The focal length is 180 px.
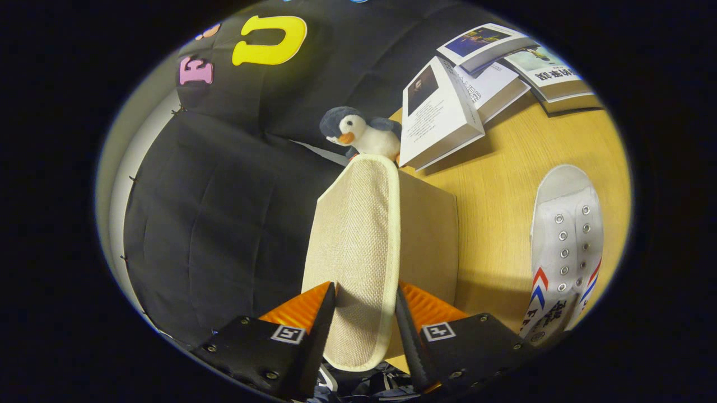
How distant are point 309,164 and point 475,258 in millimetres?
1021

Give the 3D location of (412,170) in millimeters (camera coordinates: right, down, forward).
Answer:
(109, -100, 402)

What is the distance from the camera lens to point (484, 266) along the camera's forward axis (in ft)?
0.632

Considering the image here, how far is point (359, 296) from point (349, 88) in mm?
732

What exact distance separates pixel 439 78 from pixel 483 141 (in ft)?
0.511

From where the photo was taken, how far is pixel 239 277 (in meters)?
0.706

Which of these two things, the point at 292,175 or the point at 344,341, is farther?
the point at 292,175

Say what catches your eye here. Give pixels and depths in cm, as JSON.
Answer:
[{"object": "worktop", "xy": [504, 184], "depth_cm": 19.7}, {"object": "storage box", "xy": [428, 240], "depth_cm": 19.7}]

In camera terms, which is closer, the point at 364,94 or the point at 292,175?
the point at 364,94

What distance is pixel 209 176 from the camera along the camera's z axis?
71.7 cm

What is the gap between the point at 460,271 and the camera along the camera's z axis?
223 mm

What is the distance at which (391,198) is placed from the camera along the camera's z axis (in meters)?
0.143

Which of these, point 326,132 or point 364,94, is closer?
point 326,132

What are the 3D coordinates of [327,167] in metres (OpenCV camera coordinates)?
(-0.225, -0.293, 1.089)

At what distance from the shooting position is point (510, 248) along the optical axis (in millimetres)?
168

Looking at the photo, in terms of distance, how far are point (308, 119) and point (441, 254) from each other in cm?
87.8

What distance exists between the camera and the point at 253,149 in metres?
0.858

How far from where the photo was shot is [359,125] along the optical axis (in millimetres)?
354
